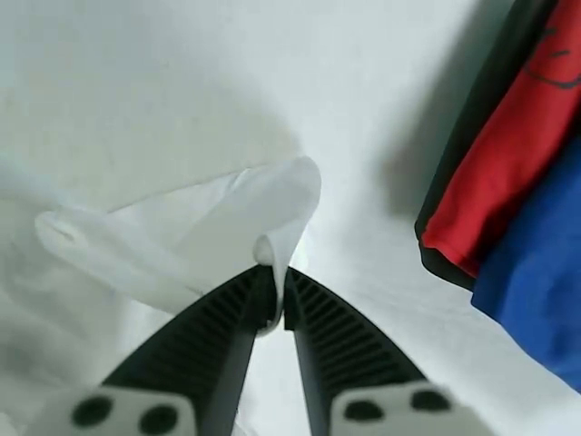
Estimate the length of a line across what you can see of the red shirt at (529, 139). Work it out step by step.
Actual size ≈ 3.1 cm
Opposite edges: (491, 116), (555, 156)
Apparent size = √((555 − 491)² + (156 − 116)²) = 75 px
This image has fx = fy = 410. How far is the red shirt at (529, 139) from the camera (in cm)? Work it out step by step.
Distance from the camera = focal length × actual size / apparent size = 410 × 3.1 / 75 = 16.9 cm
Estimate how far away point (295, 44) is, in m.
0.211
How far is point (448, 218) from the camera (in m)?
0.181
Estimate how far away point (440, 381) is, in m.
0.251
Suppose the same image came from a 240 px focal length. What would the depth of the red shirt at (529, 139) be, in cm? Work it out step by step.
Distance from the camera = focal length × actual size / apparent size = 240 × 3.1 / 75 = 9.9 cm
